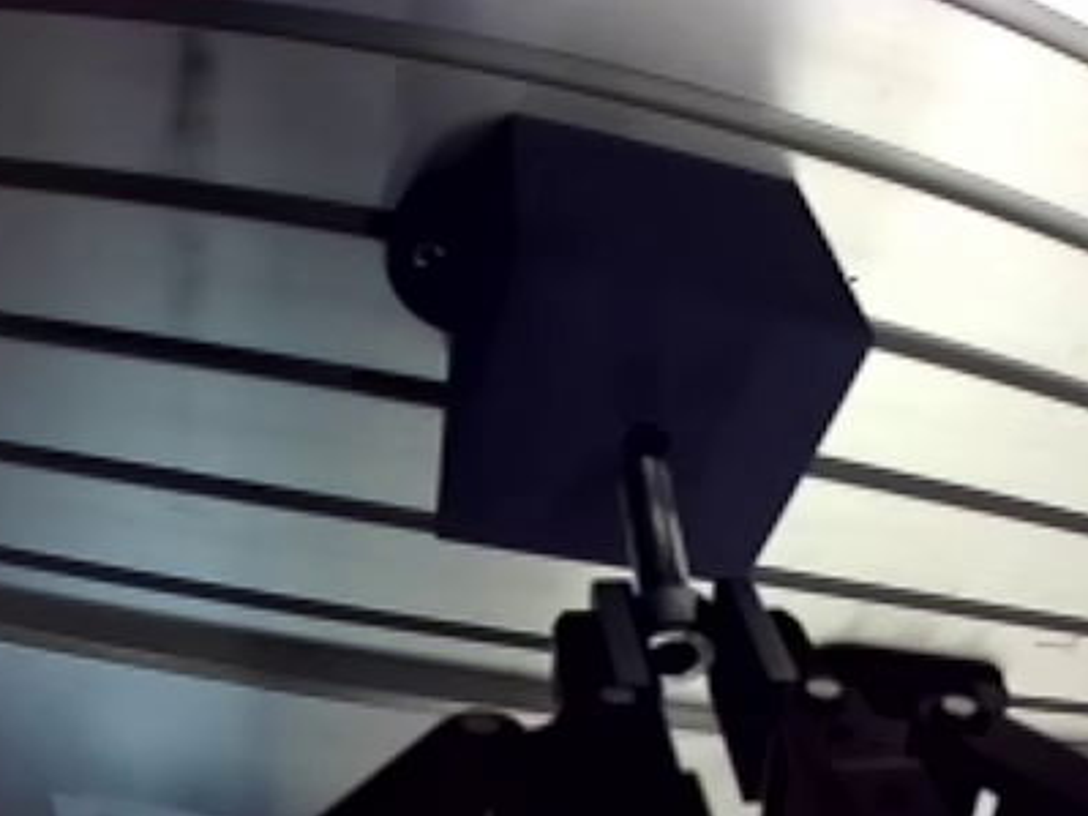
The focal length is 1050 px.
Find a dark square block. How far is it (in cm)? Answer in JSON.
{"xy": [623, 323], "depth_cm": 19.5}
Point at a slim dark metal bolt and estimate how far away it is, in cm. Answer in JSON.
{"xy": [653, 528], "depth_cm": 19.1}
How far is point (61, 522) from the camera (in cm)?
33.0
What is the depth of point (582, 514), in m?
0.227
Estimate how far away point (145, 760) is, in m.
0.405
